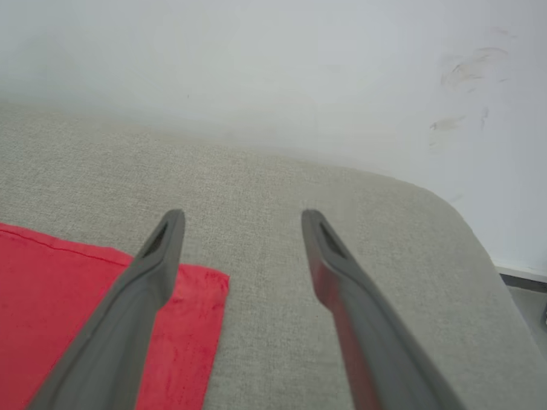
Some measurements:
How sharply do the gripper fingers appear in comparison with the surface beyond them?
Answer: Less sharply; they are somewhat blurred.
Camera distance of the pale wall at (241, 48) (millimetres)? Answer in a sentence.
Answer: Measured from the camera, the pale wall at (241, 48) is 443 mm away.
Now find how far the pale wall at (241, 48) is from the point at (318, 201). (in millimetres) Answer in a sentence.
Answer: The distance separating the point at (318, 201) and the pale wall at (241, 48) is roughly 281 mm.
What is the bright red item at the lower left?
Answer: A piece of fabric.
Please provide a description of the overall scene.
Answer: A red piece of fabric lies on a grey, textured surface with a rounded corner, which stands beside a white wall bearing some scuff marks. Two dark gripper fingers extend into view from the bottom of the image.
